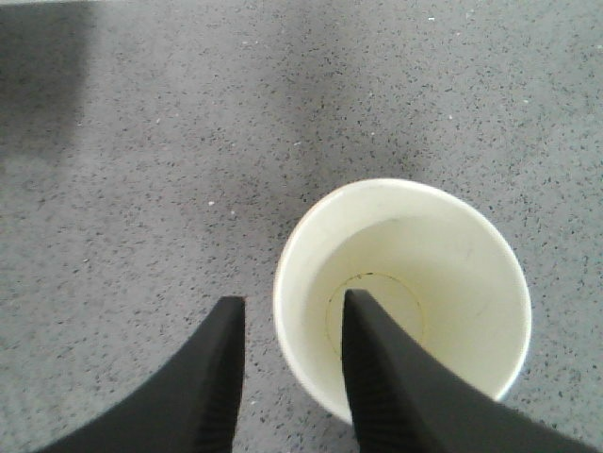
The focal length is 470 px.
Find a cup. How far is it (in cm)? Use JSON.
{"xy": [400, 240], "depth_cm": 21.3}
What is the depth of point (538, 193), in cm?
30.1
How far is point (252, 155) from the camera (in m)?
0.332
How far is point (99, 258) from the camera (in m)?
0.318
